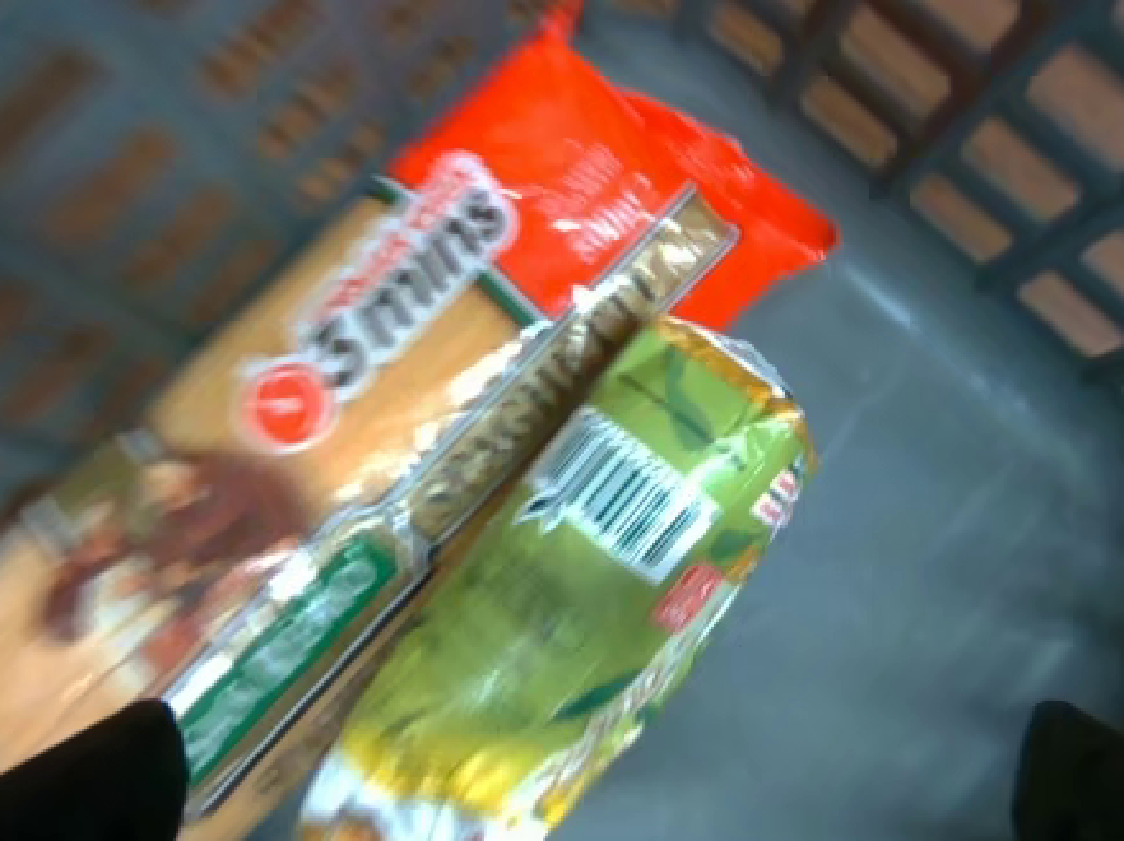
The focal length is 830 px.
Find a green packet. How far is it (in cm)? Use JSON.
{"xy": [528, 674], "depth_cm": 15.6}
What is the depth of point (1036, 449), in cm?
21.6
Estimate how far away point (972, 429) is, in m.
0.218
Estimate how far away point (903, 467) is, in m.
0.218
